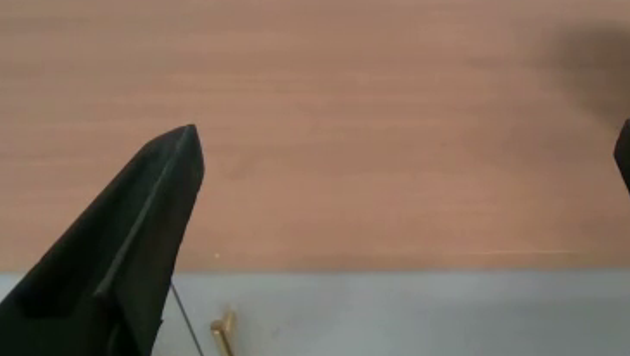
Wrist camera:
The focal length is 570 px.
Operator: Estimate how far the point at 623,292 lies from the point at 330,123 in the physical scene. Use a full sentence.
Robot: A straight line from the point at 330,123 to the point at 623,292 would be 27.9 cm long.
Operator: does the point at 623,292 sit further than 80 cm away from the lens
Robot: No
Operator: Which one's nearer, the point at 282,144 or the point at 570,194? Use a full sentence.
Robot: Of the point at 282,144 and the point at 570,194, the camera is closer to the point at 570,194.
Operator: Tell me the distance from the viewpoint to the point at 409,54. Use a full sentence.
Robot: The camera sees the point at 409,54 at a depth of 57.9 cm.
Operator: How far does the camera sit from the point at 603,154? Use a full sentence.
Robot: The image puts the point at 603,154 at a depth of 43.7 cm.
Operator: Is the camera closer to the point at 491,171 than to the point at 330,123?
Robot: Yes
